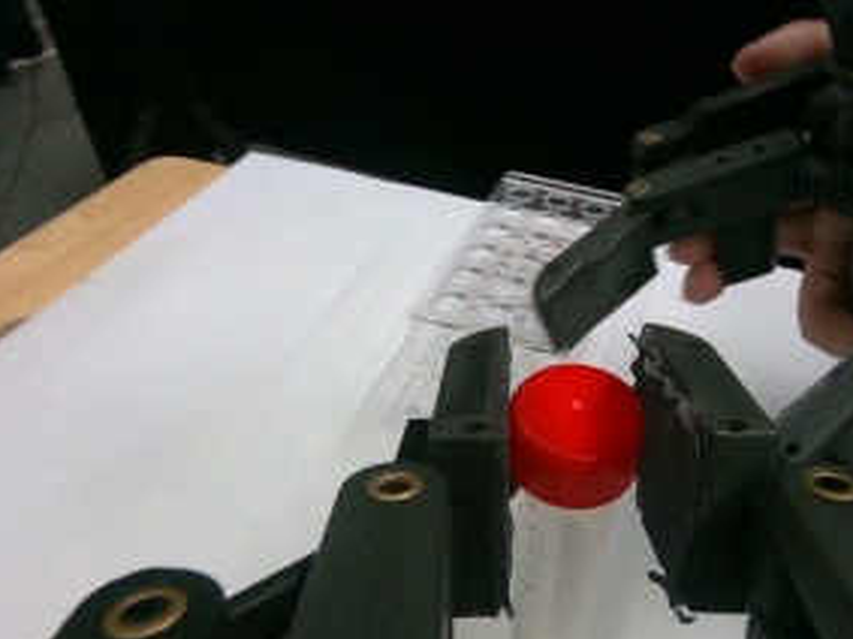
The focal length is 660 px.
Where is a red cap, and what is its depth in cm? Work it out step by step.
Pixel: (577, 426)
Edge pixels: (577, 366), (577, 507)
Size in the image = 507 − 366 = 141 px
Actual size ≈ 2.0 cm
Distance from the camera = focal length × actual size ÷ size in the image = 660 × 2.0 ÷ 141 = 9.4 cm
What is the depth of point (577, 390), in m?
0.092
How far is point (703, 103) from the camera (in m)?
0.195
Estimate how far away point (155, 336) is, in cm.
39.3
